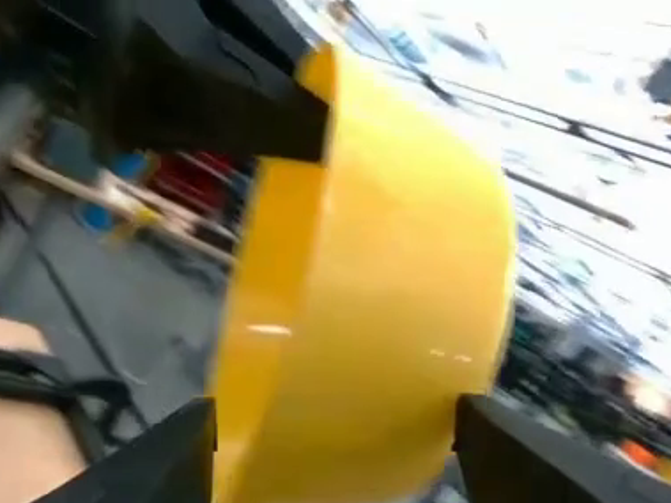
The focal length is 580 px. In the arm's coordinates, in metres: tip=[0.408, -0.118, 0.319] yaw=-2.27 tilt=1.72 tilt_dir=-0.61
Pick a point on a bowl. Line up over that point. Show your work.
Bowl: at (372, 280)
Where the gripper would land: (331, 418)
Offset right in the image ≈ -0.007 m, ignoring height (the point only appears right of the landing spot because of the viewpoint)
Offset up in the image ≈ 0.001 m
Image right, in the arm's axes = (cos(yaw), sin(yaw)) = (cos(-2.27), sin(-2.27)) = (-0.644, -0.765)
Image up, in the arm's axes = (-sin(yaw), cos(yaw)) = (0.765, -0.644)
Move = offset right · image right + offset up · image up = -0.007 · (-0.644, -0.765) + 0.001 · (0.765, -0.644) = (0.005, 0.005) m
Goal = tip + move = (0.408, -0.118) + (0.005, 0.005) = (0.413, -0.113) m
Length of the move = √(0.005² + 0.005²) = 0.007 m
Already lined up (within 0.02 m)? 0.007 < 0.02, so yes
